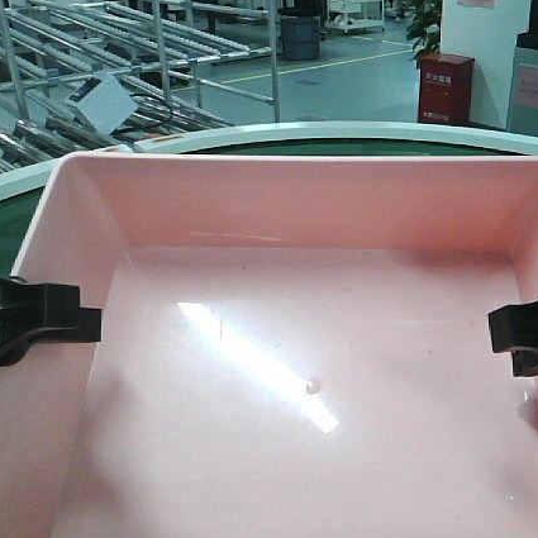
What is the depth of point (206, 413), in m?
0.406
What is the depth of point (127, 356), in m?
0.428
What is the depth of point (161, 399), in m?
0.411
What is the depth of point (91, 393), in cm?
41.2
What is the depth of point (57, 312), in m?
0.279
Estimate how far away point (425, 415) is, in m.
0.407
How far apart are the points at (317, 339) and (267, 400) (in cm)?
5.4
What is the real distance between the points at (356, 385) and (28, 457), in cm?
19.6
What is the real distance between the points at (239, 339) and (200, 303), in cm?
4.2
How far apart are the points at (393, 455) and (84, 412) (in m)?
0.202
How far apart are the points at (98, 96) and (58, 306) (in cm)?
184.4
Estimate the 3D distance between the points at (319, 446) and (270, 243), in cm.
15.7
